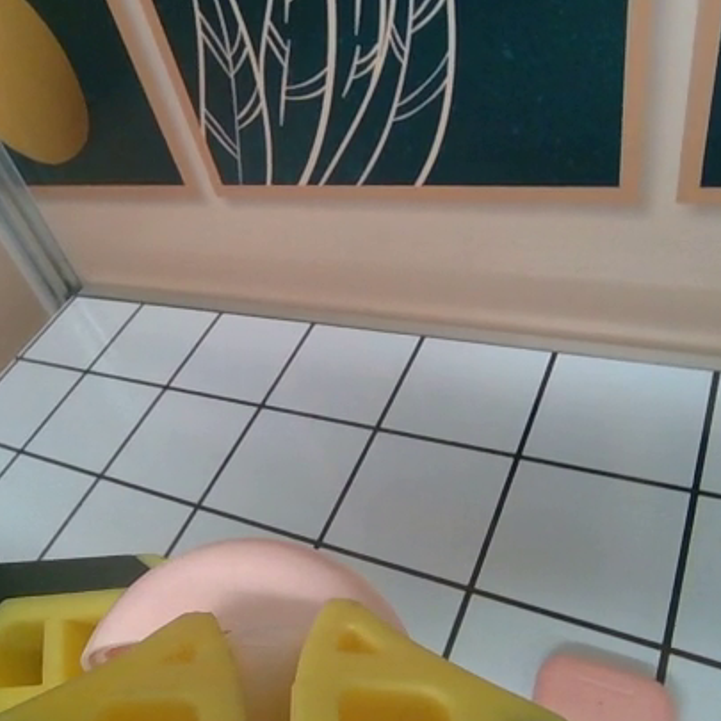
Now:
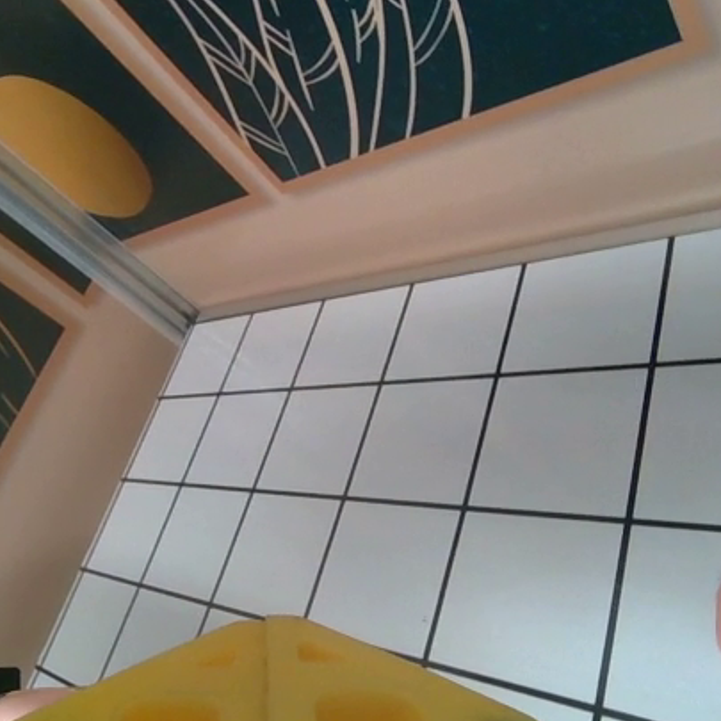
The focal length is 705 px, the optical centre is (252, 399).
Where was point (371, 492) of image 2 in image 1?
[227, 507]
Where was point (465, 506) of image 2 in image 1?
[319, 542]
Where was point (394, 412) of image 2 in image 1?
[268, 437]
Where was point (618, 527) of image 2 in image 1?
[460, 593]
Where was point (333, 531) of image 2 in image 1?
[179, 535]
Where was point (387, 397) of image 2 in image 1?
[263, 421]
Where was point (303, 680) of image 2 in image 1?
on the gripper
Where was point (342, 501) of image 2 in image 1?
[195, 509]
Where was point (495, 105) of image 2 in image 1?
[448, 184]
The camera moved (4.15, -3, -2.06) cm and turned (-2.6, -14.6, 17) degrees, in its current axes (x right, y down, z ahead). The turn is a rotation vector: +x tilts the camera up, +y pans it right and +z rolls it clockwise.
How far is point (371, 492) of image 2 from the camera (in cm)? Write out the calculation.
Match in image 1: (227, 507)
Lens distortion: small
Without the rotation = (227, 507) rotated by (2.6, 14.6, -17) degrees = (435, 453)
Shift in x = 435 - 371 = 64 px
Pixels from centre = 435 - 252 = 183 px
Depth = (focal length × move right - pixels from centre × move ahead) / shift = (705 × 4.15 - 183 × (-2.06)) / 64 = (2925.75 - (-376.98)) / 64 = 3302.73 / 64 = 51.6 cm
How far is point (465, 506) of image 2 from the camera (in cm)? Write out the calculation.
Match in image 1: (319, 542)
Lens distortion: small
Without the rotation = (319, 542) rotated by (2.6, 14.6, -17) degrees = (543, 463)
Shift in x = 543 - 465 = 78 px
Pixels from centre = 543 - 252 = 291 px
Depth = (focal length × move right - pixels from centre × move ahead) / shift = (705 × 4.15 - 291 × (-2.06)) / 78 = (2925.75 - (-599.46)) / 78 = 3525.21 / 78 = 45.2 cm
